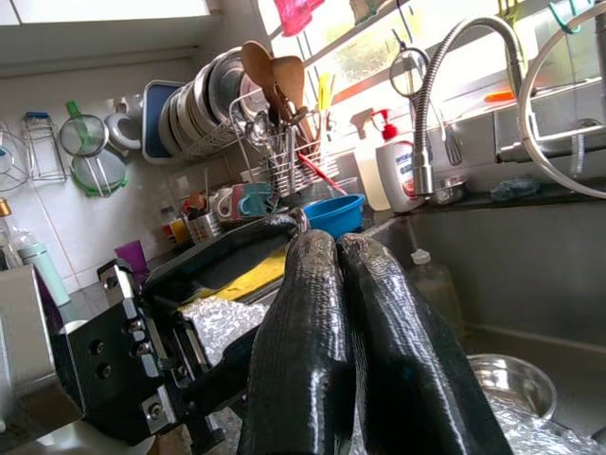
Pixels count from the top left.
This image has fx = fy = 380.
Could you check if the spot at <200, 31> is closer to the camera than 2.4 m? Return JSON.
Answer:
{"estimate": true}
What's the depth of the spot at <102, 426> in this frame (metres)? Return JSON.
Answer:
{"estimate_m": 0.136}
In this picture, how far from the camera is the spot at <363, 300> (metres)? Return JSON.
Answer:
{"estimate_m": 0.068}
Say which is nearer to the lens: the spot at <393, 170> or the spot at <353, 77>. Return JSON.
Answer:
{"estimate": "spot at <393, 170>"}
